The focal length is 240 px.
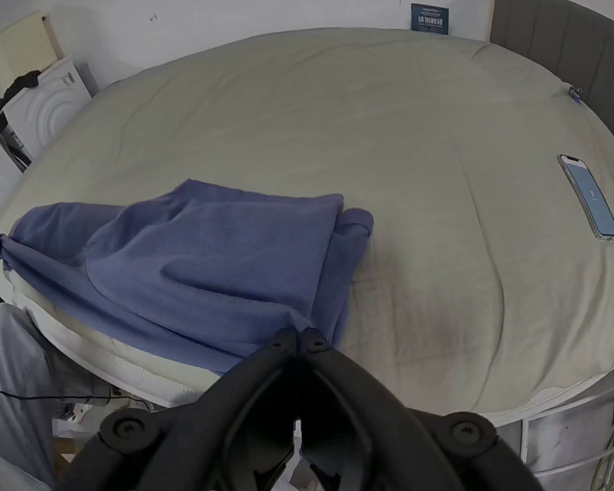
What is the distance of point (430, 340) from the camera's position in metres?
0.148

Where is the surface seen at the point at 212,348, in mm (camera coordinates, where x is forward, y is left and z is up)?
(154, 65, -73)

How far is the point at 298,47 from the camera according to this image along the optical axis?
521 millimetres

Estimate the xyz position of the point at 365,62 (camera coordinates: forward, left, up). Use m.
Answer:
(0.395, -0.121, 0.370)

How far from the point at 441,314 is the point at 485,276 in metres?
0.052

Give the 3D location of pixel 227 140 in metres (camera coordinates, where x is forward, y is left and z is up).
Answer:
(0.292, 0.105, 0.137)

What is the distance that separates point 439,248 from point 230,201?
18.7cm

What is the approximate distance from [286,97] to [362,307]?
1.091ft

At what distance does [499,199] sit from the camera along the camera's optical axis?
19.5cm

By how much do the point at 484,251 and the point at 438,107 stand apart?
0.769 feet

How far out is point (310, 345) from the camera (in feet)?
0.305

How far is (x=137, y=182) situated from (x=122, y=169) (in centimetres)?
7.7

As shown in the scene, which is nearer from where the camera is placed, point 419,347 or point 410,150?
point 419,347

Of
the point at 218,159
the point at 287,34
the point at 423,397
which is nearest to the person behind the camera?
the point at 423,397

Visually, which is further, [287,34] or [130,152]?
[287,34]

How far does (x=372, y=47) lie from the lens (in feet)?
1.499

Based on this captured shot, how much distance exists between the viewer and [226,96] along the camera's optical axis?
0.372 metres

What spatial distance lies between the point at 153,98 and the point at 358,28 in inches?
30.26

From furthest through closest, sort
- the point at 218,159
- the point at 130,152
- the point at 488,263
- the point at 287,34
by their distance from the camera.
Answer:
the point at 287,34 → the point at 130,152 → the point at 218,159 → the point at 488,263

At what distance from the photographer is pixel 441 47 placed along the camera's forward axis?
0.450 meters

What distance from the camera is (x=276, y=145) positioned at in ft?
0.889

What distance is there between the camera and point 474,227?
18.5cm

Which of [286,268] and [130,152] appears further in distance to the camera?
[130,152]
